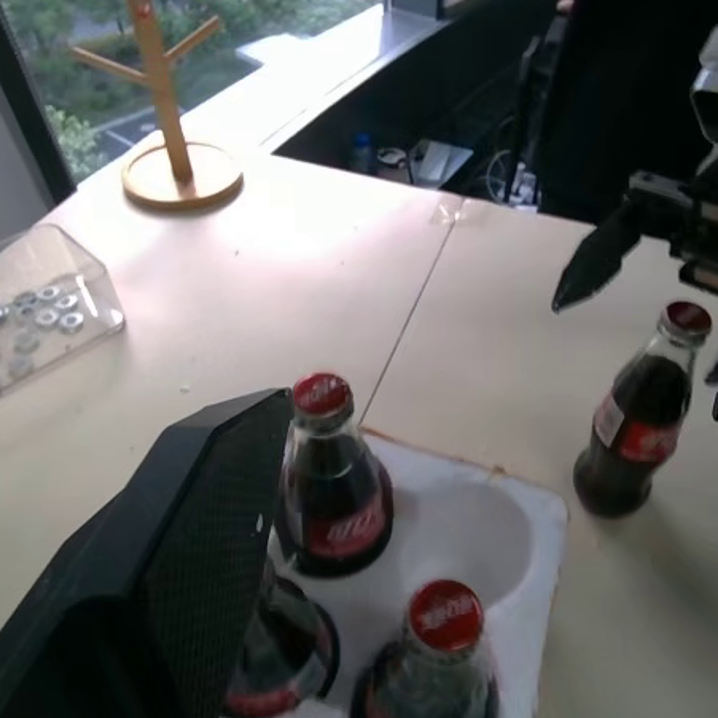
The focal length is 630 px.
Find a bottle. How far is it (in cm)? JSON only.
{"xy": [636, 422], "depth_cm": 37.8}
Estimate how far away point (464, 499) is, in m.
0.35
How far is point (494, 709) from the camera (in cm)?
26.9
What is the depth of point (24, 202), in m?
0.90
